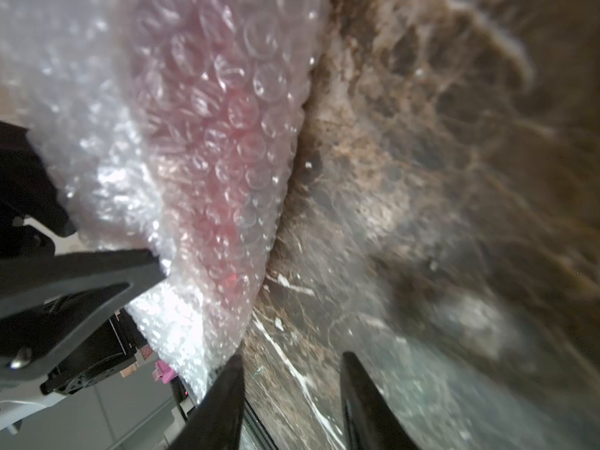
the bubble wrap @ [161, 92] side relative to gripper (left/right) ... left
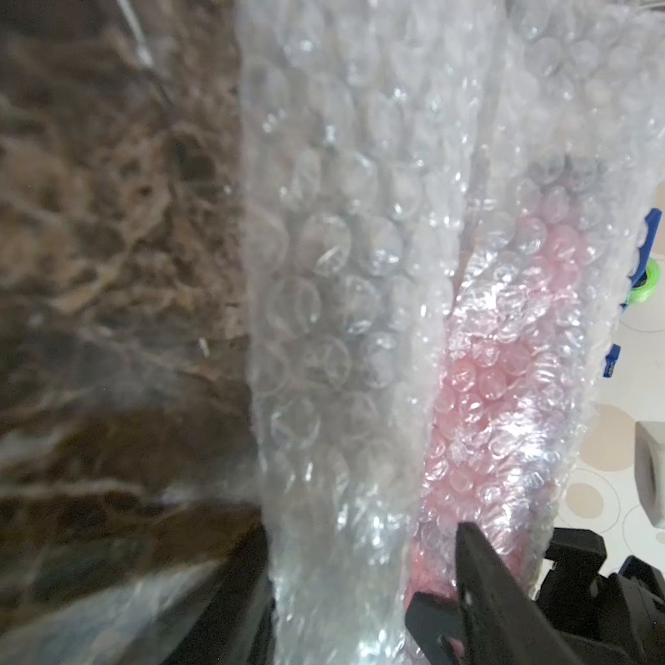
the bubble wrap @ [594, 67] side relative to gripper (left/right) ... right
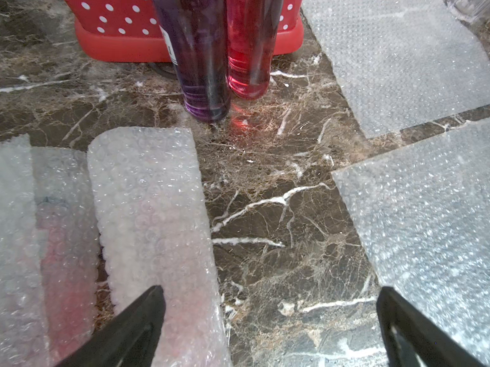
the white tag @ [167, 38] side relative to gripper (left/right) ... left
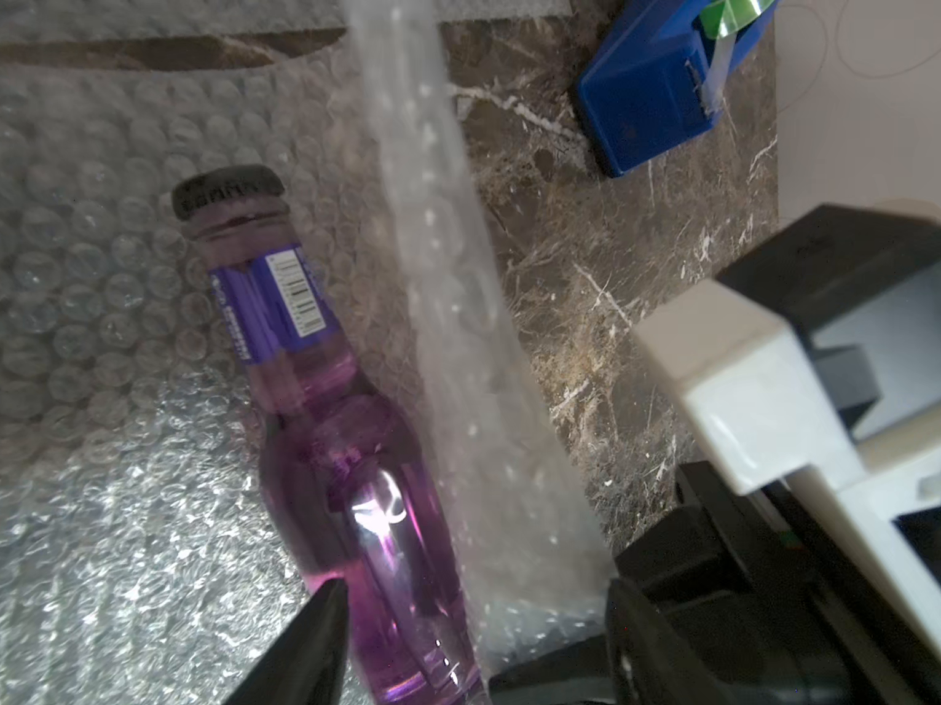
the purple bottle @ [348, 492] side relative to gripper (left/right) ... left
